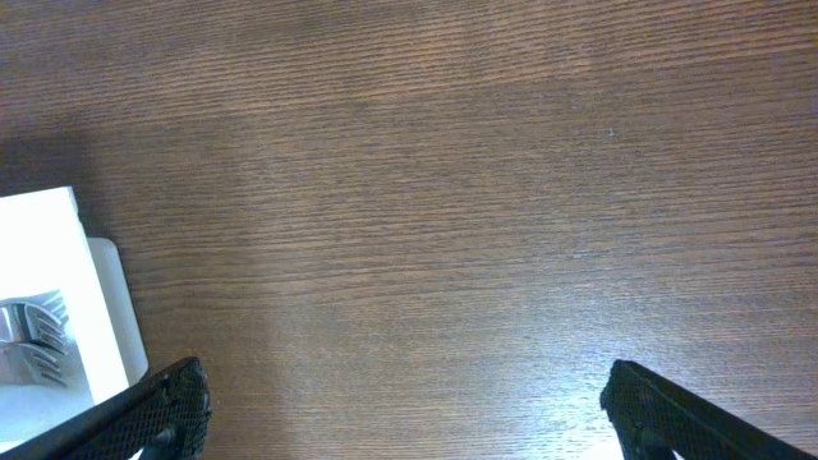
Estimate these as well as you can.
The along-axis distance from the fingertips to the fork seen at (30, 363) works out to 10.6 cm.
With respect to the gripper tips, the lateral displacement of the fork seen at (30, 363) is 21.3 cm left.
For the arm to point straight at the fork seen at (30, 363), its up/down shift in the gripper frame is 9.5 cm down.
